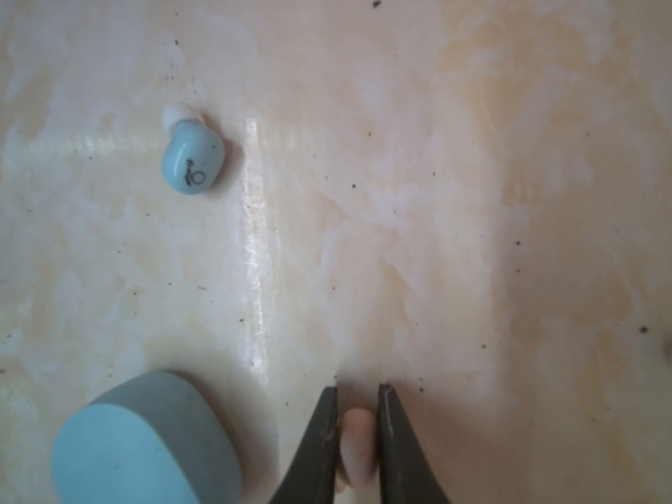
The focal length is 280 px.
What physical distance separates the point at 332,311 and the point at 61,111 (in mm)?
120

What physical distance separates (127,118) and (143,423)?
94 millimetres

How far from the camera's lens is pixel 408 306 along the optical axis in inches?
3.71

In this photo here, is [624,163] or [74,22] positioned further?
[74,22]

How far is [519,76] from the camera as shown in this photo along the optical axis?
83 millimetres

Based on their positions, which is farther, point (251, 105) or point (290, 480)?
point (251, 105)

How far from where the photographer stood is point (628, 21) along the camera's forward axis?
0.08 meters

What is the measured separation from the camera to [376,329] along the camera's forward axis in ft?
0.32

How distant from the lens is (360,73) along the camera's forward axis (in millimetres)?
90

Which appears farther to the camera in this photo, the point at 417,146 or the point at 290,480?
the point at 417,146

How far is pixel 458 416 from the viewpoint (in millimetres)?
95

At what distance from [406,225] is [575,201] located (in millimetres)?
53

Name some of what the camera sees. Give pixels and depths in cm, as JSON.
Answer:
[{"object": "pink earbud", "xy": [357, 441], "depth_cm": 8.7}]

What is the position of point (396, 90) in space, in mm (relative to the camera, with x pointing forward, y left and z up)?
(89, -20, 49)

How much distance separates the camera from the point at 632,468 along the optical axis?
87 mm

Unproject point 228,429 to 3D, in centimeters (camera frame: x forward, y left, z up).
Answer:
(10.9, 3.9, -6.1)

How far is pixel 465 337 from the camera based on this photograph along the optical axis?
0.302 ft

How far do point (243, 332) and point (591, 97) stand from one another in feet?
0.44
